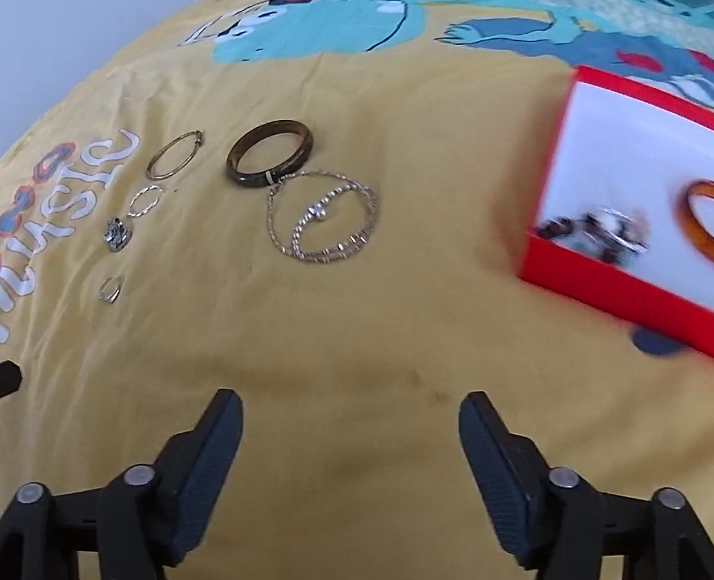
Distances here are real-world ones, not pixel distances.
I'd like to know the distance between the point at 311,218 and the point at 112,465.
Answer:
~19.6 cm
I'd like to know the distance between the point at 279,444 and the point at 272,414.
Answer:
~1.5 cm
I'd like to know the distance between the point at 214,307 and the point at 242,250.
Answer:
~4.5 cm
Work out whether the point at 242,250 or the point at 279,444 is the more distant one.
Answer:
Probably the point at 242,250.
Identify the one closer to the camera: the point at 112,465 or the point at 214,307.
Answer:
The point at 112,465.
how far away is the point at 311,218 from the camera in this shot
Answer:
Somewhere near 25.7 cm.
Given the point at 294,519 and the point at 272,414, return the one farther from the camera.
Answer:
That's the point at 272,414.
